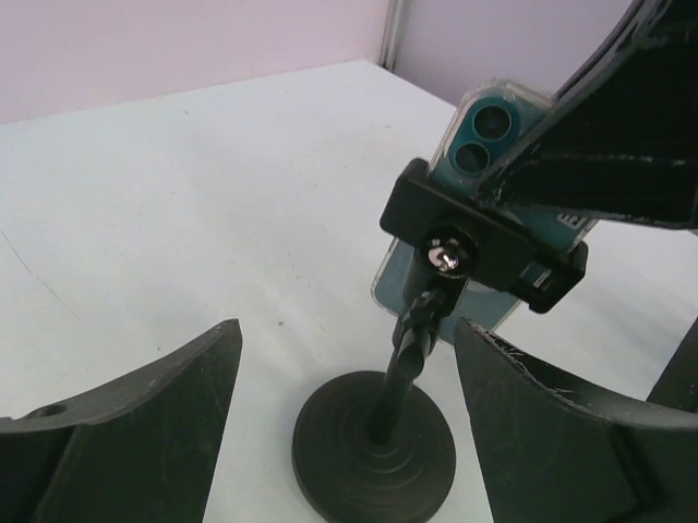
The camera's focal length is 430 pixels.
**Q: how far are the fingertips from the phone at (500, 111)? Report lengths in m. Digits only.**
0.108

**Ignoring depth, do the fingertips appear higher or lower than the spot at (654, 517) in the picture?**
higher

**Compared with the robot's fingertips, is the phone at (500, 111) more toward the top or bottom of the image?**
top

